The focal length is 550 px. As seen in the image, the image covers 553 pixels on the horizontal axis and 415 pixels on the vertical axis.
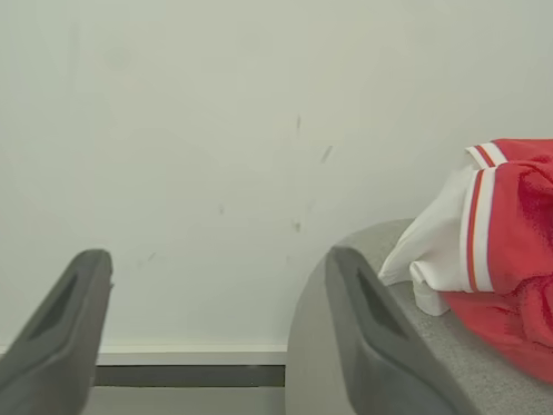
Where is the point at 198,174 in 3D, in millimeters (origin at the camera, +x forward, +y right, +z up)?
(626, -91, 38)

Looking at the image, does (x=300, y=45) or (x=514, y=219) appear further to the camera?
(x=300, y=45)

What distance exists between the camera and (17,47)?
56.4 cm

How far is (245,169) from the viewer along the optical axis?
2.055ft

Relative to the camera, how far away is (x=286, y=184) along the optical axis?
0.63 meters

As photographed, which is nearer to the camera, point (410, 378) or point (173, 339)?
point (410, 378)

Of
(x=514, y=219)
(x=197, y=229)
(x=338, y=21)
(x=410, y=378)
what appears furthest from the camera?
(x=197, y=229)

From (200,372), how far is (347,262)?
67.8 centimetres

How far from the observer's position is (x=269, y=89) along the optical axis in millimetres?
591

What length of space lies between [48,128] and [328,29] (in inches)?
12.77

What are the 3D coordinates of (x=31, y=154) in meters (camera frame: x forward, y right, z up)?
(0.611, -0.284, 0.062)

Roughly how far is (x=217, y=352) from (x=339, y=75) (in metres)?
0.39

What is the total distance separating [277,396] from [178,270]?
23.4 centimetres

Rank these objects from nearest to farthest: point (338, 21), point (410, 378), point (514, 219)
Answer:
point (410, 378)
point (514, 219)
point (338, 21)

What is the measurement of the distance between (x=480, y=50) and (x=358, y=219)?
0.721ft

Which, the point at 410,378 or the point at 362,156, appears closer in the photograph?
the point at 410,378

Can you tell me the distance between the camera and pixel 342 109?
60.2 centimetres

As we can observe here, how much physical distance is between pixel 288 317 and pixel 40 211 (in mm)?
342

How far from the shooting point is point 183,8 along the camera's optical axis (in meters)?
0.56

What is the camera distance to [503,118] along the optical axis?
612mm

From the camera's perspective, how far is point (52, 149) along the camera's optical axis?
61.0 cm

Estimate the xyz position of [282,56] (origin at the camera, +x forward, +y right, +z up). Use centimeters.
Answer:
(57.8, 0.5, 15.7)

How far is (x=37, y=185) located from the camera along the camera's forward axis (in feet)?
2.05
